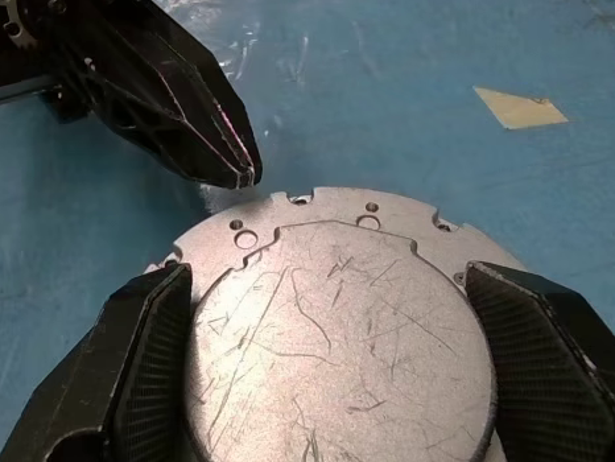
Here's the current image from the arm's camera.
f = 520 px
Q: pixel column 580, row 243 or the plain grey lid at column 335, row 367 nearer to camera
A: the plain grey lid at column 335, row 367
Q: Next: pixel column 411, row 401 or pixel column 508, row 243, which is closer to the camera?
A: pixel column 411, row 401
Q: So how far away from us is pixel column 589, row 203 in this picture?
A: 0.180 metres
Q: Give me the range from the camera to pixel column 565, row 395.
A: 0.071 metres
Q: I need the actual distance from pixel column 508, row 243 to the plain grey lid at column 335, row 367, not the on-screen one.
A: 0.106 metres
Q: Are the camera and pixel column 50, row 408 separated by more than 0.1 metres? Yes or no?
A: no
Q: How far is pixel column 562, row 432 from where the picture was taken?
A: 0.071 metres
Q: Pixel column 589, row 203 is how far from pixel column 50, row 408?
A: 0.175 metres
